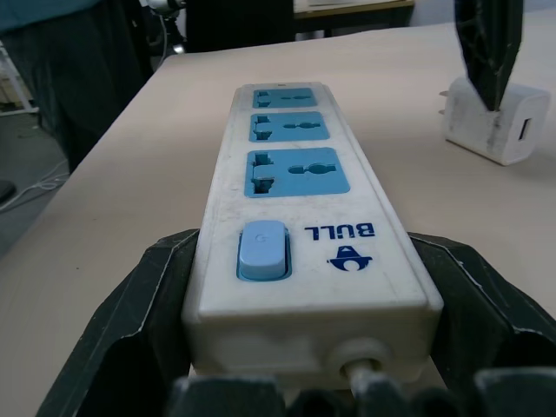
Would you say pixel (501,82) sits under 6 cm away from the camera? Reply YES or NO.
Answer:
NO
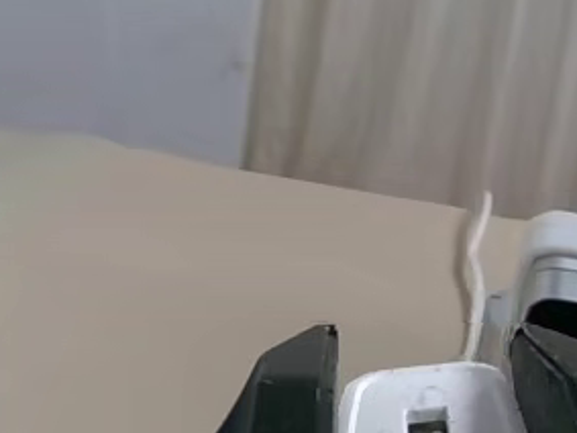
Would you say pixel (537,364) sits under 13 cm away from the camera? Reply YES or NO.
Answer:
YES
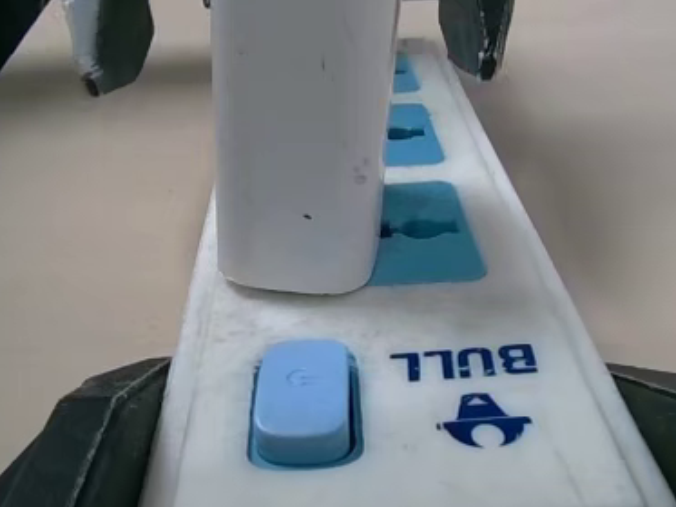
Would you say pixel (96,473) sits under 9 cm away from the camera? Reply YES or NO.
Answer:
YES
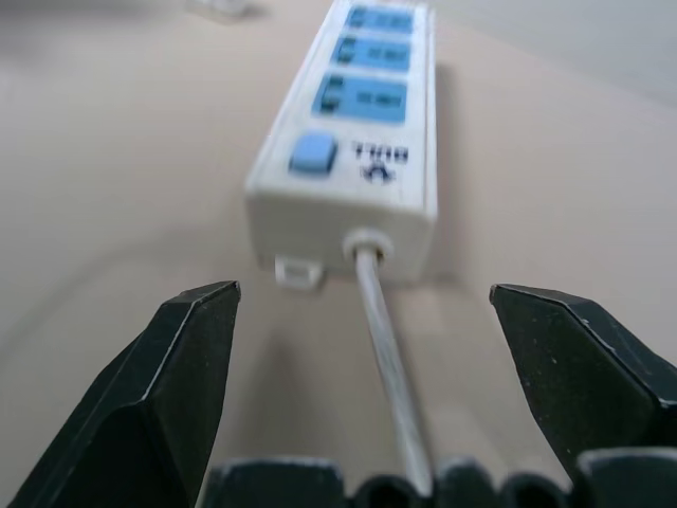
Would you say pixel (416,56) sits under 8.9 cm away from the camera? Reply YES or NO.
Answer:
NO
